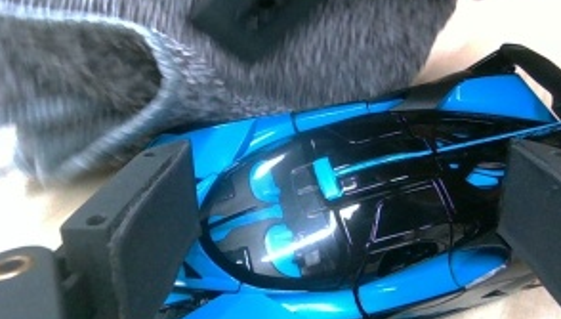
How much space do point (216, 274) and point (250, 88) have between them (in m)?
0.059

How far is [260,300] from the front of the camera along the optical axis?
94mm

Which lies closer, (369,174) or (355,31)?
(369,174)

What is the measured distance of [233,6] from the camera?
111mm

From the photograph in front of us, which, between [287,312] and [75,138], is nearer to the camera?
[287,312]

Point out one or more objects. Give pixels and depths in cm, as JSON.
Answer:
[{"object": "cloth", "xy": [98, 54], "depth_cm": 11.2}]

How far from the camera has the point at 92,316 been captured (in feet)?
0.209

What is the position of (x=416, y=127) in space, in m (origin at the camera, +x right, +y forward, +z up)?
(0.038, 0.113, 0.009)

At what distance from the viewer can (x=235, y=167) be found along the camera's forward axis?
0.114 metres

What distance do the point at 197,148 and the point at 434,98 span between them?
7.2 centimetres

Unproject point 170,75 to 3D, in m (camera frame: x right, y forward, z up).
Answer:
(-0.028, 0.110, 0.022)

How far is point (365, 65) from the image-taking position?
5.22 inches

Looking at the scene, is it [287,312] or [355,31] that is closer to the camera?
[287,312]

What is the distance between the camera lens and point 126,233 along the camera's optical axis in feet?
0.208

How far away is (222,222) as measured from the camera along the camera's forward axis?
9.9 centimetres

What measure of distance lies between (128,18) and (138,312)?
0.261ft

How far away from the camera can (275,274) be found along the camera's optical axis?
9.7cm

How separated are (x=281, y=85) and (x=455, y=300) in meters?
0.078
